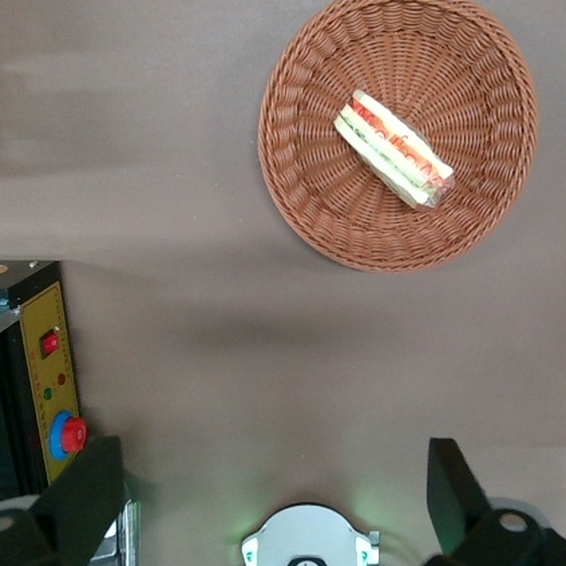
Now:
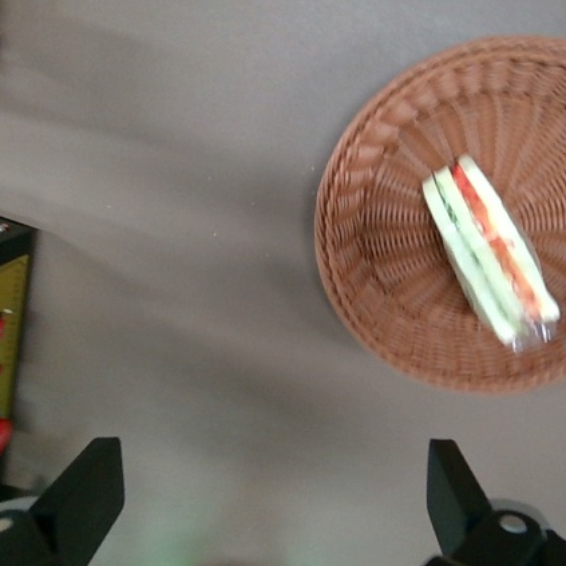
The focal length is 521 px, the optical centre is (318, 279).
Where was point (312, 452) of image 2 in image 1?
[330, 370]
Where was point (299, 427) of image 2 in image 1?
[312, 352]
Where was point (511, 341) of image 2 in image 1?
[426, 201]
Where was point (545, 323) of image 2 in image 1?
[445, 180]
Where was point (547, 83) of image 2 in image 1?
[395, 18]
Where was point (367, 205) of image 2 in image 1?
[300, 154]
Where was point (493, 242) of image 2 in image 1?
[392, 140]
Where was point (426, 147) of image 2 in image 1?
[327, 96]
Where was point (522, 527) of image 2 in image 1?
on the gripper
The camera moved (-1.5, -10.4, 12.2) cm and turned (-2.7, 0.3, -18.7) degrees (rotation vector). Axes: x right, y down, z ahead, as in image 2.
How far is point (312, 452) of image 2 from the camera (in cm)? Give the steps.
Same point in image 1: (330, 370)
Lens distortion: small
With the camera's turn undone = (330, 370) rotated by (2.7, -0.3, 18.7) degrees = (302, 344)
Parallax in y = 344 − 452 = -108 px
Pixels from centre = 344 − 279 = 65 px
Depth = (focal length × move down − pixels from centre × move ahead) ÷ parallax = (521 × (-10.4) − 65 × 12.2) ÷ (-108) = (-5418.4 − 793) ÷ (-108) = -6211.4 ÷ (-108) = 57.5 cm
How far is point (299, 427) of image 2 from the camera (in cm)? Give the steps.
Same point in image 1: (312, 352)
Lens distortion: small
With the camera's turn undone = (312, 352) rotated by (2.7, -0.3, 18.7) degrees = (290, 321)
Parallax in y = 321 − 427 = -106 px
Pixels from centre = 321 − 279 = 42 px
Depth = (focal length × move down − pixels from centre × move ahead) ÷ parallax = (521 × (-10.4) − 42 × 12.2) ÷ (-106) = (-5418.4 − 512.4) ÷ (-106) = -5930.8 ÷ (-106) = 56.0 cm
